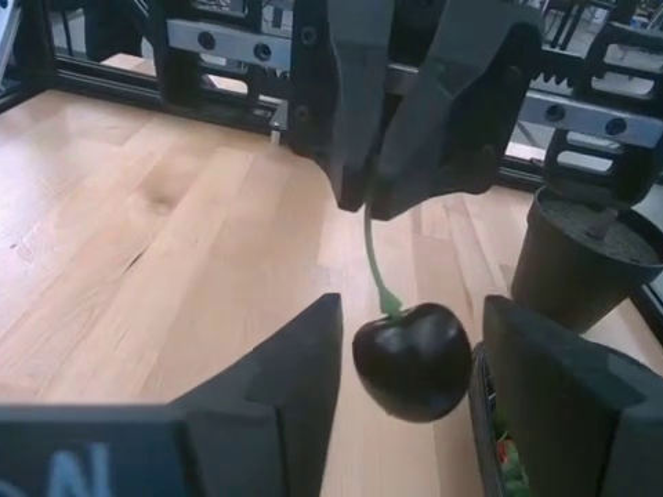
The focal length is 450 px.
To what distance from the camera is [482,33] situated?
4.83 inches

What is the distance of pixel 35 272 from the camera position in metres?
0.346

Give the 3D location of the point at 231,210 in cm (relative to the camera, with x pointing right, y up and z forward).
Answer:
(-9.9, 3.8, 45.9)

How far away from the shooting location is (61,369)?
28.7 centimetres

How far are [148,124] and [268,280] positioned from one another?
0.313 m

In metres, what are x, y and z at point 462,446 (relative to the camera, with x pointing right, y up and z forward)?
(0.087, -0.131, 0.290)

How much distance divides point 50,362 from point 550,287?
0.375 m

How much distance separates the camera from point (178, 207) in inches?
17.48

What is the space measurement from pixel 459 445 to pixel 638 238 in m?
0.253

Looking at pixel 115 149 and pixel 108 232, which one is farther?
pixel 115 149

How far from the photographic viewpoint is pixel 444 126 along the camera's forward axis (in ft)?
0.355

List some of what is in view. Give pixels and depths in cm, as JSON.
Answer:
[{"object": "dark cherry", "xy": [412, 362], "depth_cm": 9.3}]

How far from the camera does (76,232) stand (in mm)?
390

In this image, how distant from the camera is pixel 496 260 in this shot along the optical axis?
474 mm

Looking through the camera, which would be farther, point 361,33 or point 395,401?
point 361,33

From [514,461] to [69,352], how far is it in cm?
28.5

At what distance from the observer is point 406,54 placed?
152 millimetres
